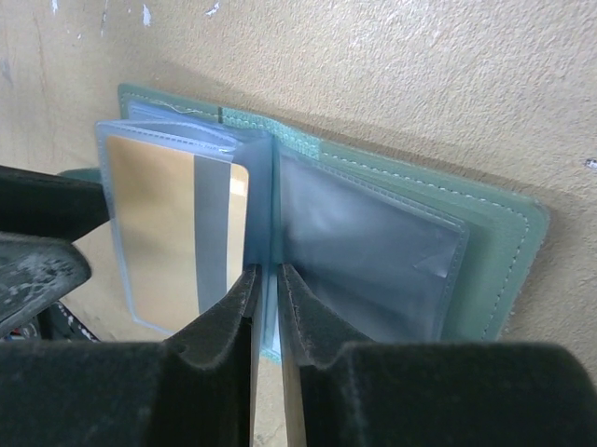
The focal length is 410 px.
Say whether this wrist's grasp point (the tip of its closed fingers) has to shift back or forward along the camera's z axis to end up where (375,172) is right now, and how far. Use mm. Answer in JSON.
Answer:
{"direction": "back", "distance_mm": 32}

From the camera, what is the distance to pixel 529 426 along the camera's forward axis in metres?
0.031

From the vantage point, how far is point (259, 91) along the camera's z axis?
134mm

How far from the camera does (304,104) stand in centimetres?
12.6

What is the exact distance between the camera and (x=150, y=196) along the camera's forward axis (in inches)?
5.29

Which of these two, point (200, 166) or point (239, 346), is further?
point (200, 166)

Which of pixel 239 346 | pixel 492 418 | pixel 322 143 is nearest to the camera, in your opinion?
pixel 492 418

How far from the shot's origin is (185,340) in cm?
7.8

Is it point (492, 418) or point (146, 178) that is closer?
point (492, 418)

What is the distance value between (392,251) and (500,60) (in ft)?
0.179

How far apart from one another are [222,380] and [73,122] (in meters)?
0.204

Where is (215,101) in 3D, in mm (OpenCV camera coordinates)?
(-30, -45, 146)

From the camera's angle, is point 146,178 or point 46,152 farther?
point 46,152

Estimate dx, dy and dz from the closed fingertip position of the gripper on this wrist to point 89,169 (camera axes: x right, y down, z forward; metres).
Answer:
(-0.096, -0.045, 0.051)

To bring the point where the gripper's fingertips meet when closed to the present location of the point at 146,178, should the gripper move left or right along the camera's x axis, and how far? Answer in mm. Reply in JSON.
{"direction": "left", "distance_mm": 39}

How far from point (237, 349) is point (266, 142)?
0.072 m

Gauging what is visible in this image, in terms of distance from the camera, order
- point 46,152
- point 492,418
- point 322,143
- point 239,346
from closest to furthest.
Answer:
1. point 492,418
2. point 239,346
3. point 322,143
4. point 46,152

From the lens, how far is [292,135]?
13.0cm

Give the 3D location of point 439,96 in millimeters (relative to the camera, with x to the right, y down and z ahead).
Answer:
(35, -32, 103)

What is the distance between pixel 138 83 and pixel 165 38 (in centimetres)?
2.7

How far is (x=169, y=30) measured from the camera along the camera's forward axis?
0.149 metres

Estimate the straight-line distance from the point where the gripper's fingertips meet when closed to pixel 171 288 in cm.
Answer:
3.9

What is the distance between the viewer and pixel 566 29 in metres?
0.085

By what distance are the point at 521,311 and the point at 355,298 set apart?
46 millimetres

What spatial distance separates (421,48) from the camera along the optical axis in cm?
10.2

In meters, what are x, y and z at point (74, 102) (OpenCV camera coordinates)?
(-0.118, -0.063, 0.205)

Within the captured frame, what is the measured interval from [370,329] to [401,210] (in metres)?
0.042
